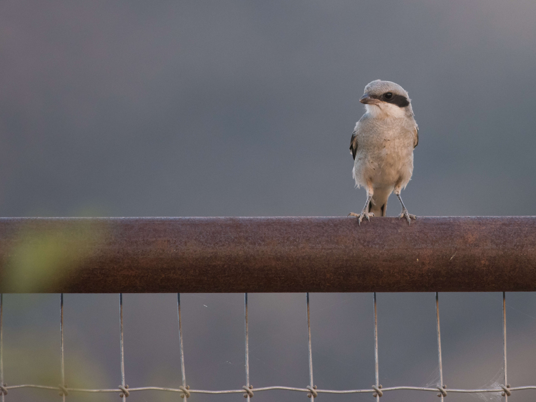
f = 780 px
Q1. I'm wondering whether the small gray bird at pixel (384, 147) is less wide than 4 centimetres.
A1. no

